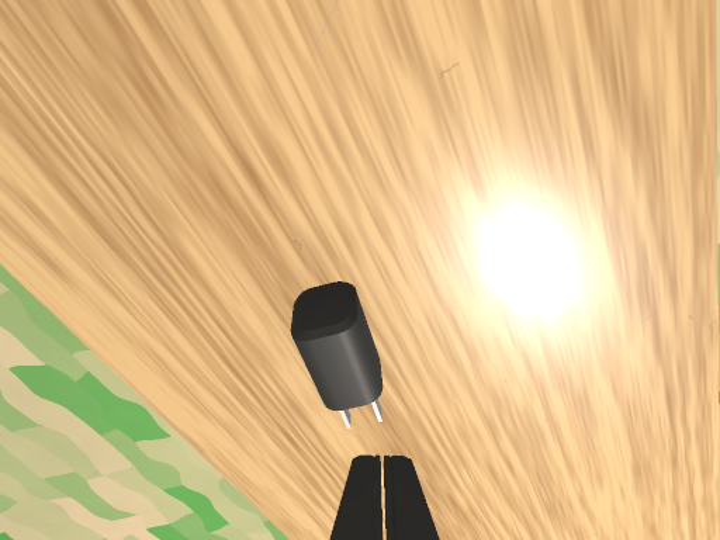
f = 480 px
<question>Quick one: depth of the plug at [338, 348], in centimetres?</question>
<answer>Roughly 15.8 cm.</answer>
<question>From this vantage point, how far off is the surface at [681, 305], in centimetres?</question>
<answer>Roughly 19.1 cm.</answer>
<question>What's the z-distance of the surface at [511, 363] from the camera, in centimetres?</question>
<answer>Roughly 20.5 cm.</answer>
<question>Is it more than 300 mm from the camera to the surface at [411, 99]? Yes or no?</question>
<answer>No.</answer>
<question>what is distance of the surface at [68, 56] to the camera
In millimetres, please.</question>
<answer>Roughly 131 mm.</answer>
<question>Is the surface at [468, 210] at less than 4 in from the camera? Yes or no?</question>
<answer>No.</answer>
